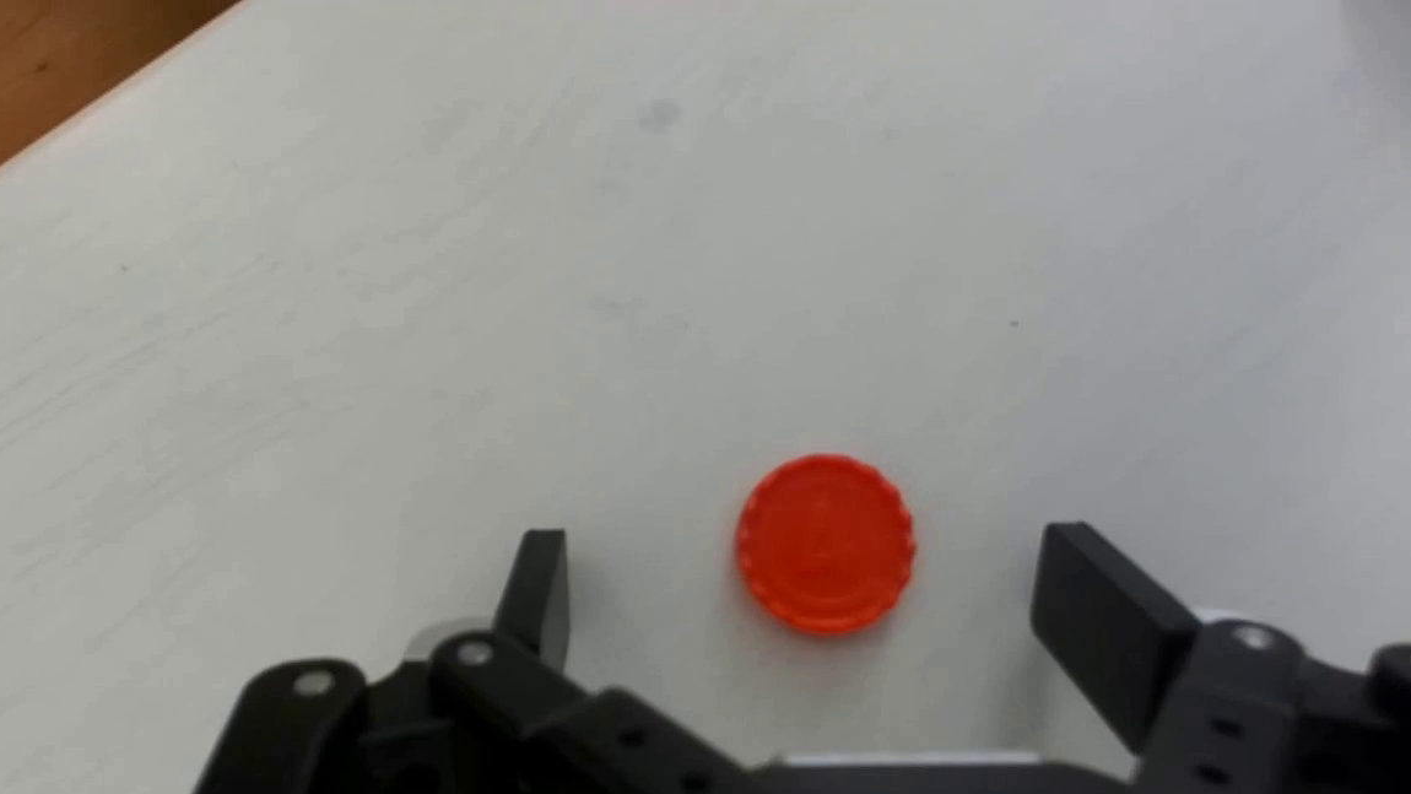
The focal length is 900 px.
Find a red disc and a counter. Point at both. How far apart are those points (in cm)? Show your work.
Red disc: pixel (825, 544), depth ≈ 16.2 cm
Counter: pixel (401, 307), depth ≈ 16.3 cm
Difference across the image ≈ 8.8 cm
Depth difference = 16.3 − 16.2 = 0.1 cm
Total distance = √(difference across the image² + depth difference²) = √(8.8² + 0.1²) = 8.8 cm
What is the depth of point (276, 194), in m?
0.164
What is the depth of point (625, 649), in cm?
16.0
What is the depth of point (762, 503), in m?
0.162
